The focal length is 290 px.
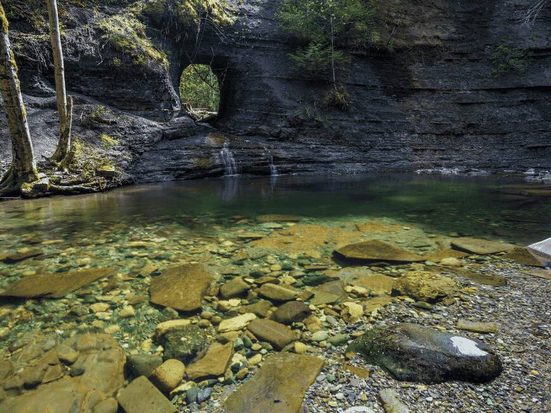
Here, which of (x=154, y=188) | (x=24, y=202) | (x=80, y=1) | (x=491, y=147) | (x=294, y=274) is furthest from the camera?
(x=491, y=147)

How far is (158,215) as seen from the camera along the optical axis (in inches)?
233

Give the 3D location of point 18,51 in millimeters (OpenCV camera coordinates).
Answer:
(-10239, -6187, 11277)

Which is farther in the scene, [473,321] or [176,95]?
[176,95]

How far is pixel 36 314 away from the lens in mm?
2370

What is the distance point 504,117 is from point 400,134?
6233 mm

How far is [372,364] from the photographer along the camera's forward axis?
6.11 ft

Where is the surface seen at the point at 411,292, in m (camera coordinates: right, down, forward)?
(1.25, 0.79, 2.72)

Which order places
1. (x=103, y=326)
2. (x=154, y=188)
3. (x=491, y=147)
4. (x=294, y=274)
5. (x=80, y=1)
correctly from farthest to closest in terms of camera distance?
(x=491, y=147) → (x=80, y=1) → (x=154, y=188) → (x=294, y=274) → (x=103, y=326)

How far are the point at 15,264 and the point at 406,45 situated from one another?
2319 cm

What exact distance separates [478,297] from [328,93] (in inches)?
676

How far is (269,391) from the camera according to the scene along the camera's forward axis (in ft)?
5.40

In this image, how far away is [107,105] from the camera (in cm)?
1323

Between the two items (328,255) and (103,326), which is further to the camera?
(328,255)

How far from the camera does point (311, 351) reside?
2.02m

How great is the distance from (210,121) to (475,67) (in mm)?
17377

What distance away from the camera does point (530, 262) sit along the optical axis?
3396mm

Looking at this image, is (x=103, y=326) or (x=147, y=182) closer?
(x=103, y=326)

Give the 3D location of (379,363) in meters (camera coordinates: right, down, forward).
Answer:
(0.65, 0.99, 1.86)

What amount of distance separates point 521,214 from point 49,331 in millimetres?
7631

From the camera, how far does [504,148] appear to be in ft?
55.0

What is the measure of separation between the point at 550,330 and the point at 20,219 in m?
7.61

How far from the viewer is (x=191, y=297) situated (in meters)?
2.68
